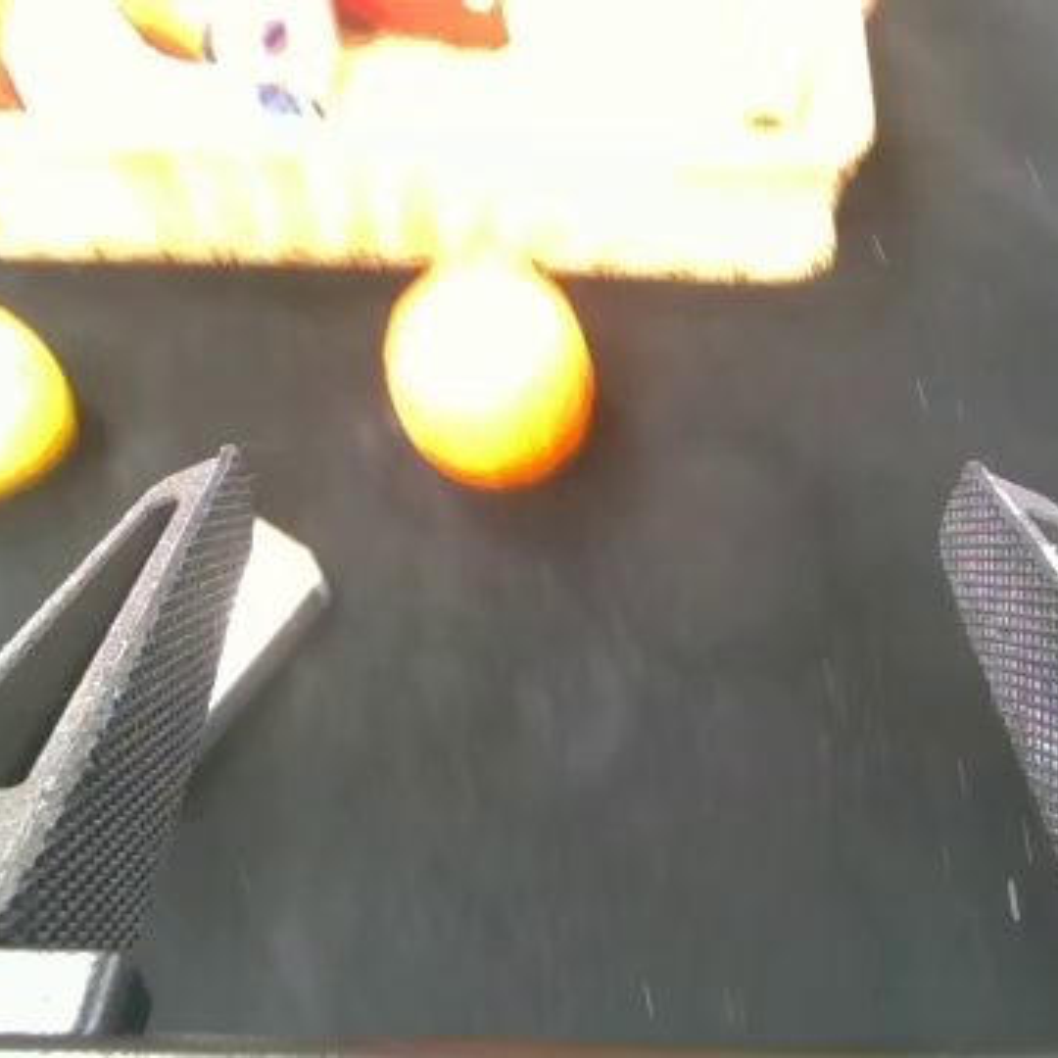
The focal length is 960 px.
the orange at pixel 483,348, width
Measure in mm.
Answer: 68
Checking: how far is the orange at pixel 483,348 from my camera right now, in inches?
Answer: 12.3
